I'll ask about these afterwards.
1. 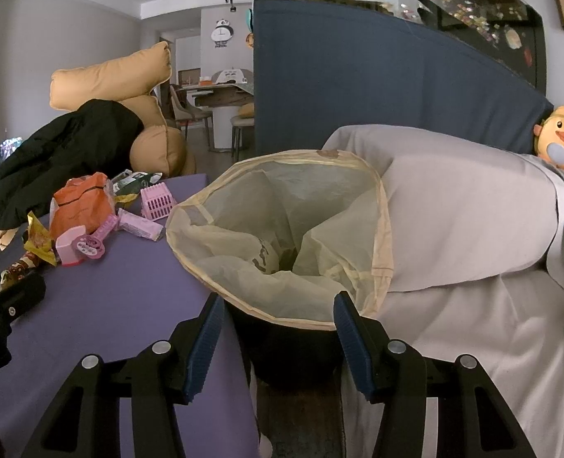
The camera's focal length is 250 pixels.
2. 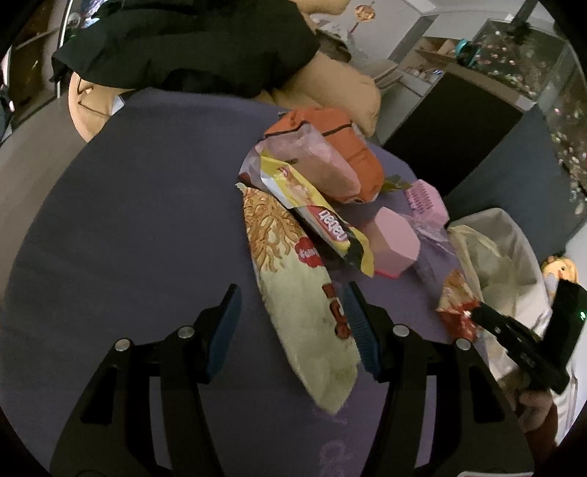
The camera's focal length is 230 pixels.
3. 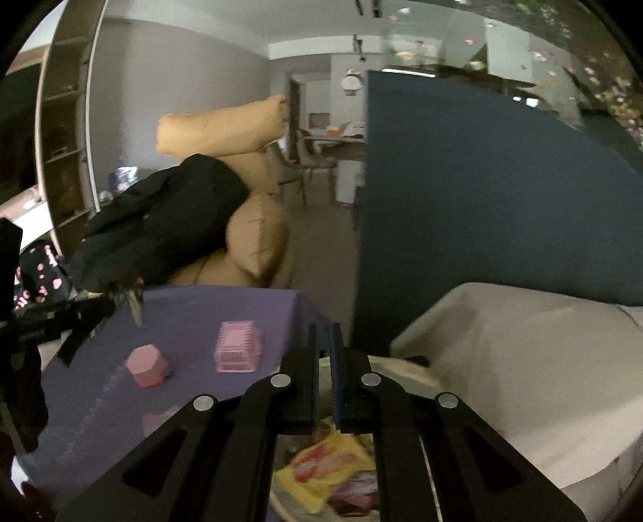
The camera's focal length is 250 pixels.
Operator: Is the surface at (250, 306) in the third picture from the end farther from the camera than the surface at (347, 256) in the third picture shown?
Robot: no
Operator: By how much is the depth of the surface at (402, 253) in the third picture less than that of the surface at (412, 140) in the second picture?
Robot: 0.324 m
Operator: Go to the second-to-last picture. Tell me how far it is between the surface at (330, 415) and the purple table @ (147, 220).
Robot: 0.185 m
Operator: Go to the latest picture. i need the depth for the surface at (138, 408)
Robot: 0.242 m
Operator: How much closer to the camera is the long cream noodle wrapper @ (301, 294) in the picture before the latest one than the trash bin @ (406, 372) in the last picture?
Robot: 0.165 m
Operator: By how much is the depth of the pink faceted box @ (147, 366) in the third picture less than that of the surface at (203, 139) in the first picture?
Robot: 3.137 m
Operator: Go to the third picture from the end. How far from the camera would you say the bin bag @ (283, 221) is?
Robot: 0.422 m
